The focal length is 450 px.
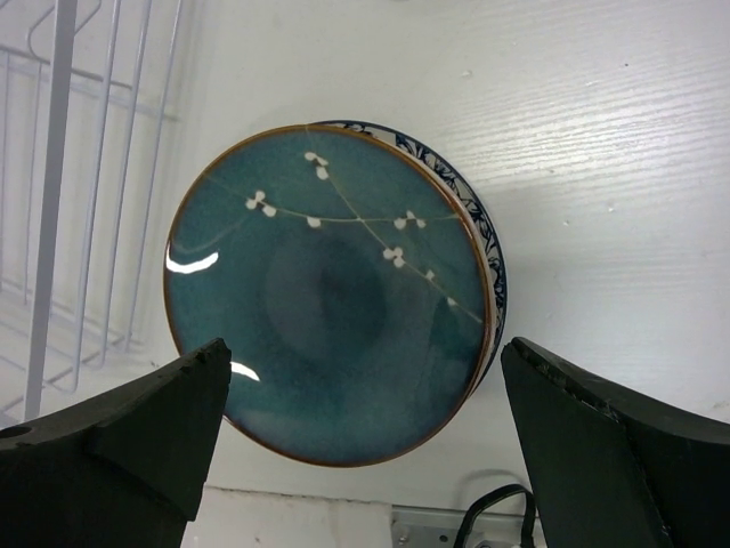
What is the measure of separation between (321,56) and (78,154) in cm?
22.4

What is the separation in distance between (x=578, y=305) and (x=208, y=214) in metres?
0.235

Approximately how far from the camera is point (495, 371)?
295mm

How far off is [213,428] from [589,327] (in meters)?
0.228

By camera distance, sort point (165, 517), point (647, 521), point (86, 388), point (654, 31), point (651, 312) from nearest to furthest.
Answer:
point (647, 521), point (165, 517), point (654, 31), point (651, 312), point (86, 388)

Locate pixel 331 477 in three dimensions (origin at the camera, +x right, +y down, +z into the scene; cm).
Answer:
(-3.1, 15.7, 35.0)

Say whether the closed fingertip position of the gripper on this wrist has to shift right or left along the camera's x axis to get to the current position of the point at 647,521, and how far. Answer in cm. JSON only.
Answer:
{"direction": "right", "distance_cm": 4.7}

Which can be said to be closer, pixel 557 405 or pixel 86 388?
pixel 557 405

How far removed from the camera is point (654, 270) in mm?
255

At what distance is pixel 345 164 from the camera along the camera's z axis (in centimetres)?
25.3

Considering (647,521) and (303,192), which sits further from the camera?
(303,192)

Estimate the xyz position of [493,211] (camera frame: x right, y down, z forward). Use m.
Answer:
(0.076, -0.040, 0.276)

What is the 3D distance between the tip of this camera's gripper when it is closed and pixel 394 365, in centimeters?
12.5

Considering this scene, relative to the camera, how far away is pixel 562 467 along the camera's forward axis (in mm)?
102

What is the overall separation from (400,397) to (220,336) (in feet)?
0.419

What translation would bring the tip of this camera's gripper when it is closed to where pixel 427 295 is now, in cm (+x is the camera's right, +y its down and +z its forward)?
(3.4, -1.3, 10.6)

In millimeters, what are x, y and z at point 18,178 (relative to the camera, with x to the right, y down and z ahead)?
(-307, -86, 387)

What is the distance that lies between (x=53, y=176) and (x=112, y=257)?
0.086 metres

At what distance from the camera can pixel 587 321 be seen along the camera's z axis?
27.1 cm

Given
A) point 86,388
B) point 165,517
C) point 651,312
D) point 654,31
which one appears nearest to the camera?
point 165,517

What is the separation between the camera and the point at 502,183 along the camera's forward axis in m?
0.271

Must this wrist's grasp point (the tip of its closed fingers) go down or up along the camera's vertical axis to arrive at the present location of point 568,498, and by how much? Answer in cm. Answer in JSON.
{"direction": "down", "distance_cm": 2.7}

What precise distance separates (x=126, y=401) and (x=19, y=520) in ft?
0.106

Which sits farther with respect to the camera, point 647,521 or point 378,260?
point 378,260

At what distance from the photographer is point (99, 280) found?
15.04 inches

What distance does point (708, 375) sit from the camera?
0.843 ft

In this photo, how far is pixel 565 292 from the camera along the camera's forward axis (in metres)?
0.272
